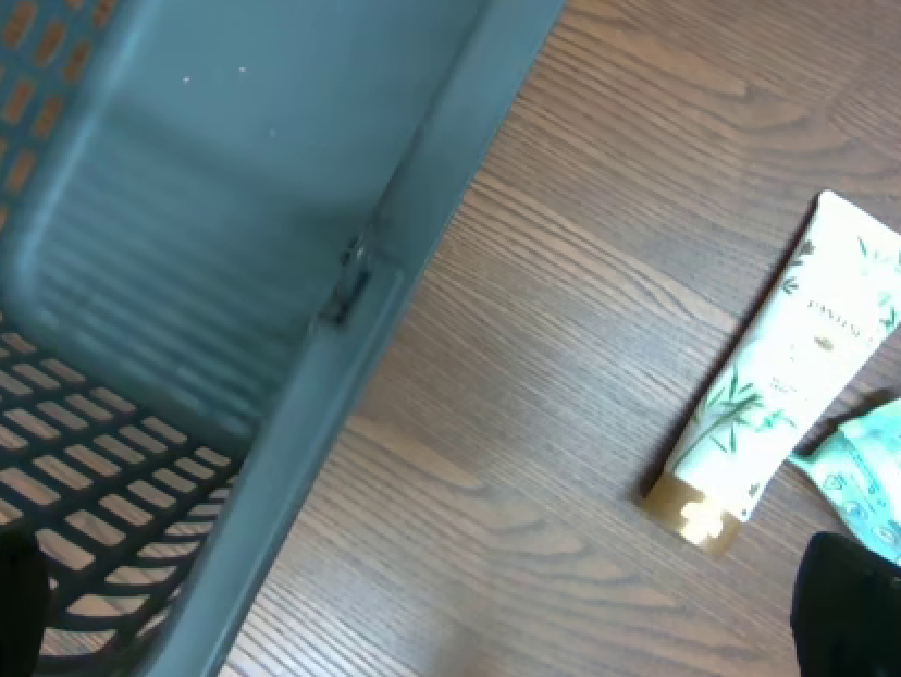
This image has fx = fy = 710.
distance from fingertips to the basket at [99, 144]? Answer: 44.7 centimeters
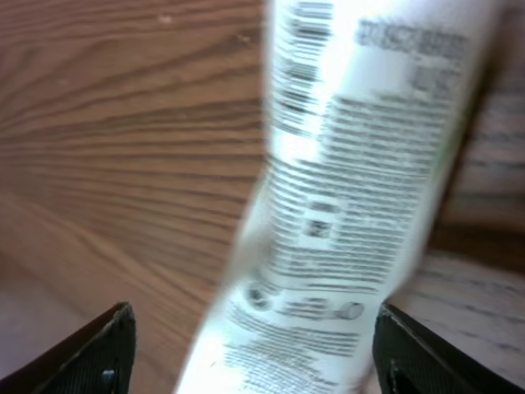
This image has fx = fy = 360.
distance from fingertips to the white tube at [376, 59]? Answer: 7.4 centimeters
